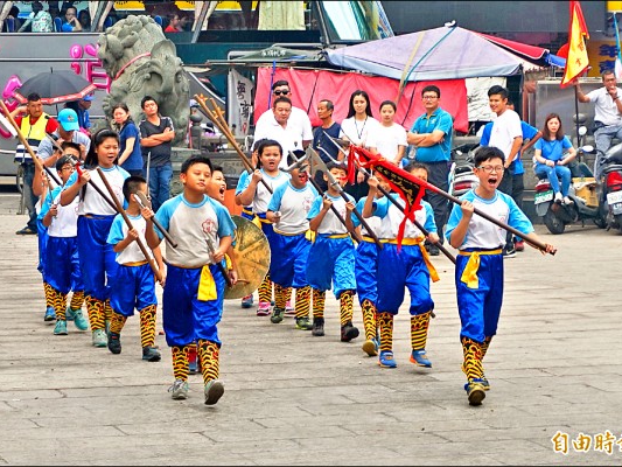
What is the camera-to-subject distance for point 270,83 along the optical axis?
21.7m

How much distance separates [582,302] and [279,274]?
8.86 feet

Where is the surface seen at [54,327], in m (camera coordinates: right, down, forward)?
(-2.00, 0.73, 11.56)

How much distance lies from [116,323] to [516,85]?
13.4m

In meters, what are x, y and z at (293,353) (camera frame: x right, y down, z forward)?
(-0.12, 0.83, 10.35)

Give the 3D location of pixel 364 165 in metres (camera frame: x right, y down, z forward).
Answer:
(0.35, -0.45, 9.75)

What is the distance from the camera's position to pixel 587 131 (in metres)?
20.1

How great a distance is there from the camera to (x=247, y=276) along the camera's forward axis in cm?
1004

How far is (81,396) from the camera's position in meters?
8.64

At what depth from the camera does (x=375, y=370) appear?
9.67 meters

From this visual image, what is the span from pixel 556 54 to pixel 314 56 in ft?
14.8

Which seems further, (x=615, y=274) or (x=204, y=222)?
(x=615, y=274)

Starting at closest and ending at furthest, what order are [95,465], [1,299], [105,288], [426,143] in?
[95,465] → [105,288] → [1,299] → [426,143]

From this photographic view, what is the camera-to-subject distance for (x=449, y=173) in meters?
16.8

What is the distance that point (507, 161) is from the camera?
15.6 meters

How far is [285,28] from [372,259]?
48.4ft

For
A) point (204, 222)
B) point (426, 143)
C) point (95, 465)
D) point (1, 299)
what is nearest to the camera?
point (95, 465)

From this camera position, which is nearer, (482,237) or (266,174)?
(482,237)

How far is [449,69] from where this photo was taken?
801 inches

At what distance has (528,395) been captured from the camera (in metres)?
8.69

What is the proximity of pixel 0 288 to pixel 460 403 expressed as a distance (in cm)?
642

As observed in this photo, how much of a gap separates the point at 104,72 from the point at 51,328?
41.2 ft

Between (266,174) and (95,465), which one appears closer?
(95,465)
